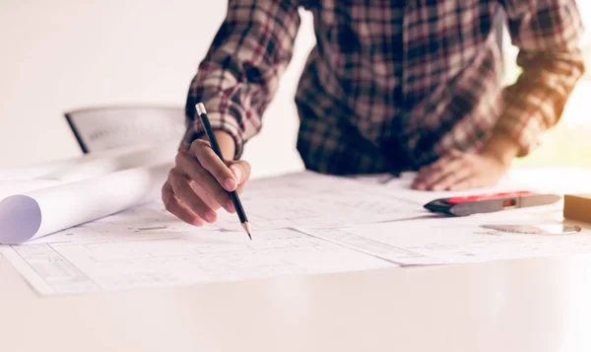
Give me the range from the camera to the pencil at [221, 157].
1.18 metres

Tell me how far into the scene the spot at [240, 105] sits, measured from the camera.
1.44 metres

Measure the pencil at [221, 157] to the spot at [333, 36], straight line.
0.47 metres

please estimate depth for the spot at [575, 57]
1.55 metres

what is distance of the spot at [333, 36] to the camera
1.59 metres

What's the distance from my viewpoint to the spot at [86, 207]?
1.14 metres

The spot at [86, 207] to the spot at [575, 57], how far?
0.80 metres

